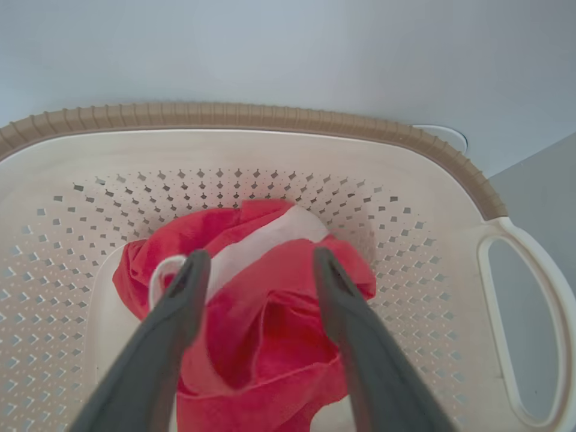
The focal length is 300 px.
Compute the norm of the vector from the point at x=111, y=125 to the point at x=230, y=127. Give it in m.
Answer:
0.061 m
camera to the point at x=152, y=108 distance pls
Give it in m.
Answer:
0.140 m
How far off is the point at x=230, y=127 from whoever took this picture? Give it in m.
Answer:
0.151 m
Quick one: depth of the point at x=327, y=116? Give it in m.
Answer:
0.160 m
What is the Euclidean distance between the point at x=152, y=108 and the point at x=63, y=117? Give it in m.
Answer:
0.042 m
